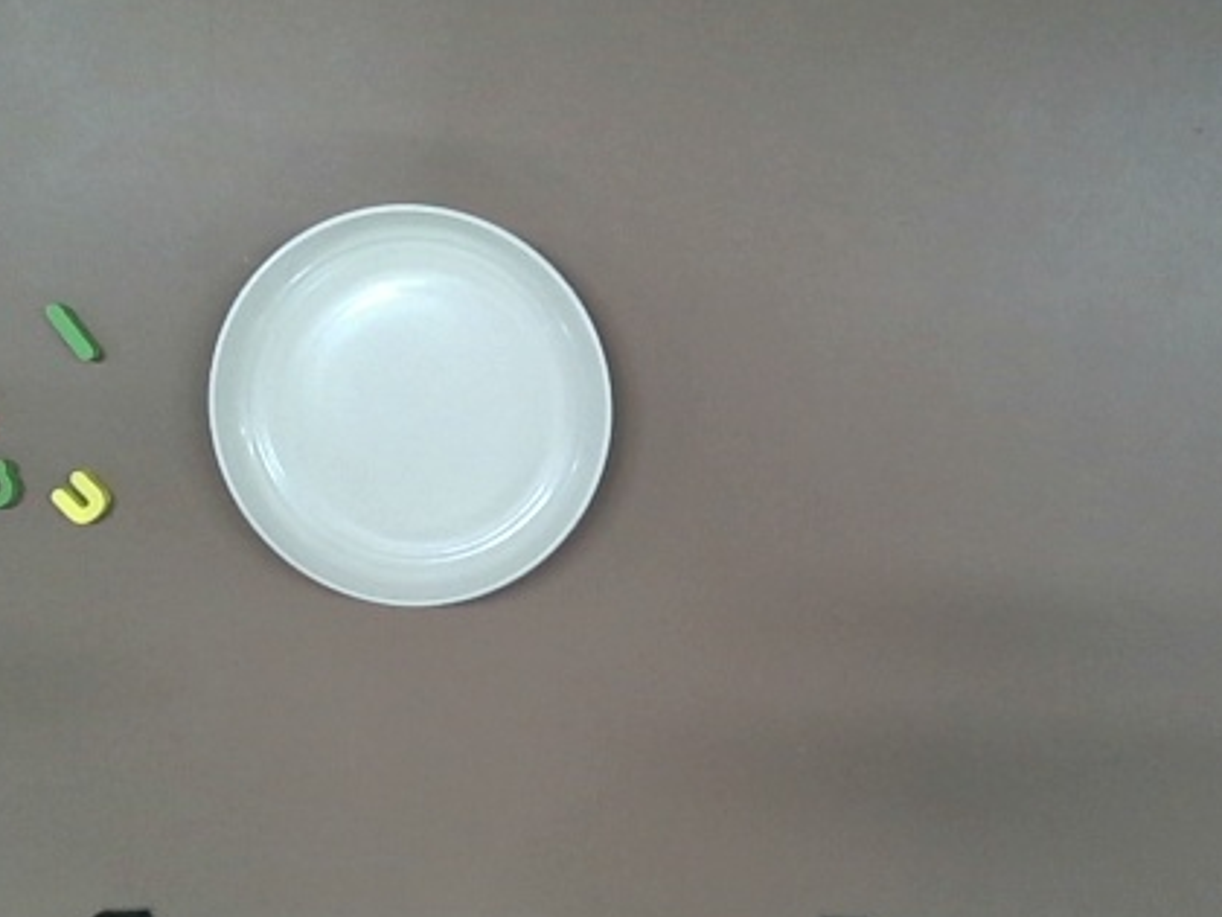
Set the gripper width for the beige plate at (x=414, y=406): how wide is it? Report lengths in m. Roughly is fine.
0.20
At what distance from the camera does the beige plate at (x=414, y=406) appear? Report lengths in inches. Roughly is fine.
23
